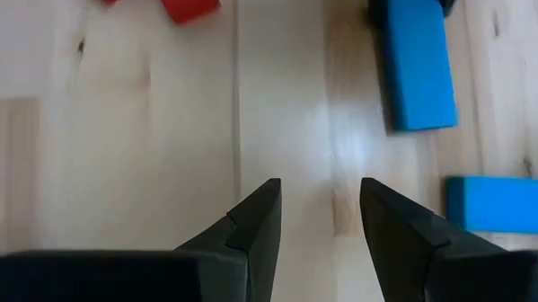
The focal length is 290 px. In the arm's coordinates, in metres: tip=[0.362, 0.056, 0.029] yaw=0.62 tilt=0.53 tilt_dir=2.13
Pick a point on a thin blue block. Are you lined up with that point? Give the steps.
Thin blue block: at (522, 206)
Going straight down, the gripper lands at: (312, 191)
Offset right in the image ~ 0.091 m
Offset up in the image ~ -0.006 m
Image right, in the arm's axes = (cos(yaw), sin(yaw)) = (cos(0.62), sin(0.62)) = (0.814, 0.581)
Image up, in the arm's axes = (-sin(yaw), cos(yaw)) = (-0.581, 0.814)
Move = offset right * image right + offset up * image up = 0.091 * (0.814, 0.581) + (-0.006) * (-0.581, 0.814) = (0.078, 0.048) m
Target = tip + move = (0.362, 0.056) + (0.078, 0.048) = (0.440, 0.104) m
Distance to move = sqrt(0.078**2 + 0.048**2) = 0.092 m
Lined up (within 0.02 m)? 0.092 >= 0.02, so no
